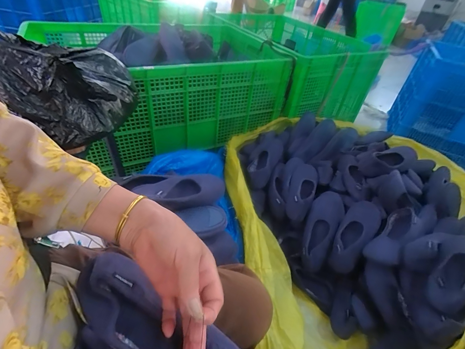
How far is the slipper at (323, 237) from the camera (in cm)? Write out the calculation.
Opposite edges: (337, 193), (304, 269)
Real span across the view ~ 29.0 cm
Span in the image = sqrt((337 - 304)**2 + (269 - 193)**2) = 83 px
Focal length ~ 250 px
Distance from the camera = focal length * real span / span in the image = 250 * 29.0 / 83 = 87.3 cm
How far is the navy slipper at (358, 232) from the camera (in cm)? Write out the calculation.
Opposite edges: (373, 203), (332, 269)
Real span across the view ~ 25.6 cm
Span in the image = sqrt((373 - 332)**2 + (269 - 203)**2) = 78 px
Distance from the camera = focal length * real span / span in the image = 250 * 25.6 / 78 = 82.1 cm
